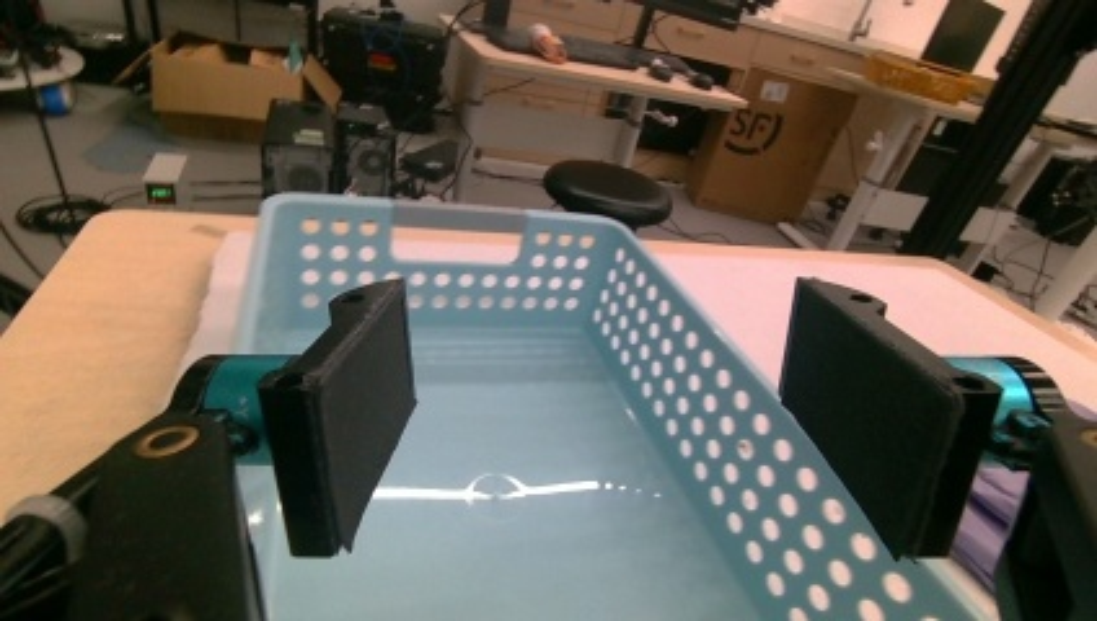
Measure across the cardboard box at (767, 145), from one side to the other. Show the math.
Real span ~ 56.7 cm
Edges: (711, 117), (817, 170)
Apparent span = sqrt((817 - 711)**2 + (170 - 117)**2) = 119 px
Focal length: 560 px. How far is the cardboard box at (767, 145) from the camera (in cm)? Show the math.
Depth = focal length * real span / apparent span = 560 * 56.7 / 119 = 266.8 cm
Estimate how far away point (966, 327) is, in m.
0.568
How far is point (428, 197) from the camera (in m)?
2.082
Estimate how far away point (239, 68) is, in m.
2.063
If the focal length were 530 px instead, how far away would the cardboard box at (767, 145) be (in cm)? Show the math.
Depth = focal length * real span / apparent span = 530 * 56.7 / 119 = 252.5 cm
